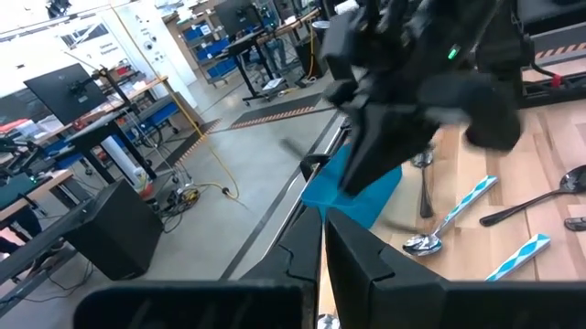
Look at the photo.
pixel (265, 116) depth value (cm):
403.0
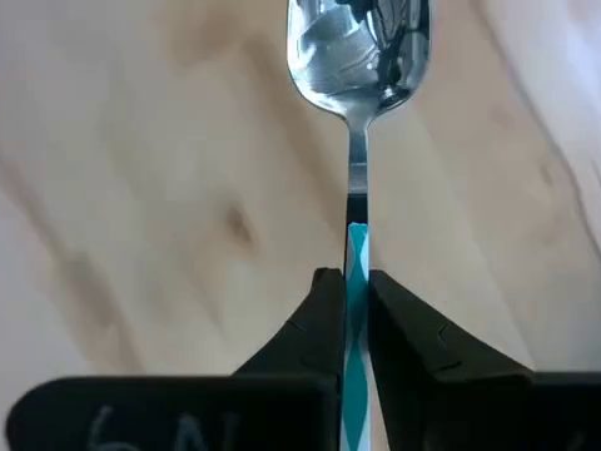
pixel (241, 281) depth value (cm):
17.7
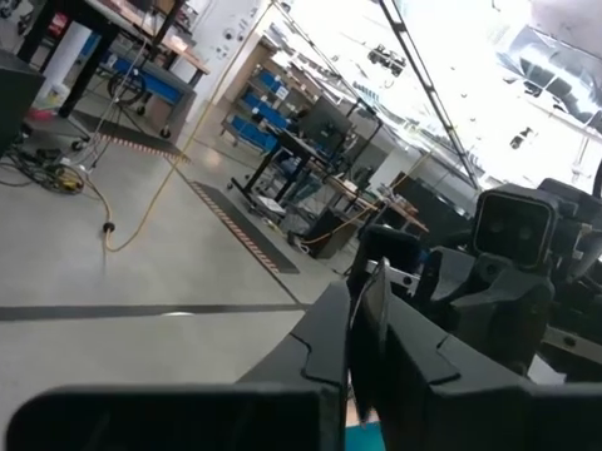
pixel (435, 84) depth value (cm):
496.5
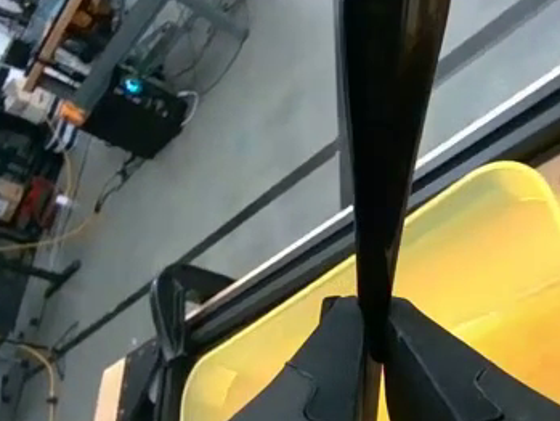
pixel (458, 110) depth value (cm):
144.5
